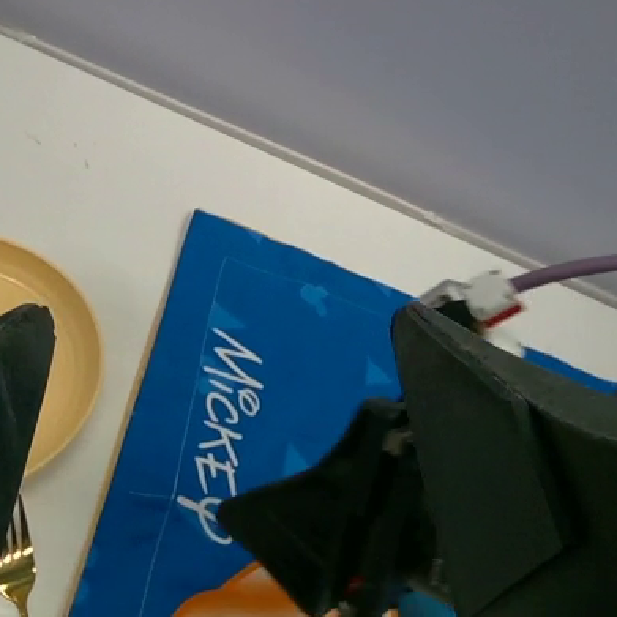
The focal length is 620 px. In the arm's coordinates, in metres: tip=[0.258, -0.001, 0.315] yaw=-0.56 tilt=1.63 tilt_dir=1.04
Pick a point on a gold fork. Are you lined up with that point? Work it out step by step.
Gold fork: at (16, 565)
Where the gripper would land if lowered vertically: (31, 603)
Gap right in the image ~ -0.012 m
Gap up in the image ~ 0.019 m
Image right, in the arm's axes = (cos(yaw), sin(yaw)) = (cos(-0.56), sin(-0.56)) = (0.847, -0.531)
Image up, in the arm's axes = (-sin(yaw), cos(yaw)) = (0.531, 0.847)
Move = gap right * image right + gap up * image up = -0.012 * (0.847, -0.531) + 0.019 * (0.531, 0.847) = (0.000, 0.022) m
Goal = tip + move = (0.258, -0.001) + (0.000, 0.022) = (0.258, 0.021) m
Distance to move = sqrt(0.000**2 + 0.022**2) = 0.022 m
Lined up (within 0.02 m)? 0.022 >= 0.02, so no
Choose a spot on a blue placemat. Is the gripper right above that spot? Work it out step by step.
Blue placemat: at (272, 341)
Where the gripper would land if lowered vertically: (31, 603)
Gap right in the image ~ 0.159 m
Gap up in the image ~ 0.221 m
Image right, in the arm's axes = (cos(yaw), sin(yaw)) = (cos(-0.56), sin(-0.56)) = (0.847, -0.531)
Image up, in the arm's axes = (-sin(yaw), cos(yaw)) = (0.531, 0.847)
Move = gap right * image right + gap up * image up = 0.159 * (0.847, -0.531) + 0.221 * (0.531, 0.847) = (0.252, 0.103) m
Goal = tip + move = (0.258, -0.001) + (0.252, 0.103) = (0.510, 0.102) m
Distance to move = sqrt(0.252**2 + 0.103**2) = 0.272 m
Lined up (within 0.02 m)? 0.272 >= 0.02, so no
